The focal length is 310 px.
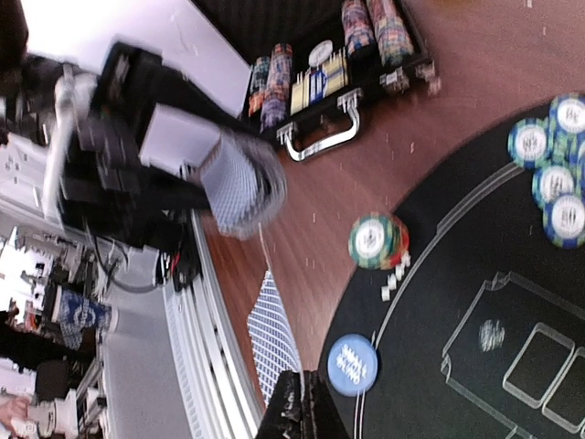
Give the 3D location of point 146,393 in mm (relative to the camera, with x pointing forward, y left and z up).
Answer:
(441, 263, -309)

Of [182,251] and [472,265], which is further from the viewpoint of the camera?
[182,251]

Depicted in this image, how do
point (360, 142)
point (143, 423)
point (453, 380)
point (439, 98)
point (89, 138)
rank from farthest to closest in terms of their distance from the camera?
point (143, 423), point (360, 142), point (439, 98), point (453, 380), point (89, 138)

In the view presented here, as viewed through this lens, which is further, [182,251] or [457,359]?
[182,251]

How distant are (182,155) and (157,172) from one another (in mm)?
494

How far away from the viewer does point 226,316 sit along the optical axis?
37.5cm

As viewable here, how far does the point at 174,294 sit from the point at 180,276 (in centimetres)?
4.1

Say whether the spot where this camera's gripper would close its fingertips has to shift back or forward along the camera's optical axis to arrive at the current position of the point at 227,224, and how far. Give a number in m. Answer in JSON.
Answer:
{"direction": "forward", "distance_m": 0.070}

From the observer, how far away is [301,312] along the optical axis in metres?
0.298

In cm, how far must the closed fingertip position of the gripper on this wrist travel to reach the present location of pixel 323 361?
18.3

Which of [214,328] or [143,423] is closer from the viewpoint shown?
[214,328]

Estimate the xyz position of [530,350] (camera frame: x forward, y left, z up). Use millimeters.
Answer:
(151, -154, -88)

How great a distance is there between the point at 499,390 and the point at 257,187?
20.3 cm

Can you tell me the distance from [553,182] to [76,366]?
296.1 centimetres

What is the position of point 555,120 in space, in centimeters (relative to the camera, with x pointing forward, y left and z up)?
(17.1, -19.6, 7.3)

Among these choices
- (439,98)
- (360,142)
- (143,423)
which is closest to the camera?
(439,98)

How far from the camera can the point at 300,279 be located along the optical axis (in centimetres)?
31.5

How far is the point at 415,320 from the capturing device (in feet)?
0.713

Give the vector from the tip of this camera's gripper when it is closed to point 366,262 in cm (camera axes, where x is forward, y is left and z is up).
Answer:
(14.1, -5.2, 2.0)

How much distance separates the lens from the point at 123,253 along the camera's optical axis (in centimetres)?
72.2

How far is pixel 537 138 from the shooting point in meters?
0.187

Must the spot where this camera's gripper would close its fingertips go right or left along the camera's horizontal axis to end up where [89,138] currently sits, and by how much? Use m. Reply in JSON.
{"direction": "left", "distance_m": 0.063}

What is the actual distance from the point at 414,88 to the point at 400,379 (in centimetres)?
28.4

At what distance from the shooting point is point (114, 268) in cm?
77.5

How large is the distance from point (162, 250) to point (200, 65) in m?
0.361

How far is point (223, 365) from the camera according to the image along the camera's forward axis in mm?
345

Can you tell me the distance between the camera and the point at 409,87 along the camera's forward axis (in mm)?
304
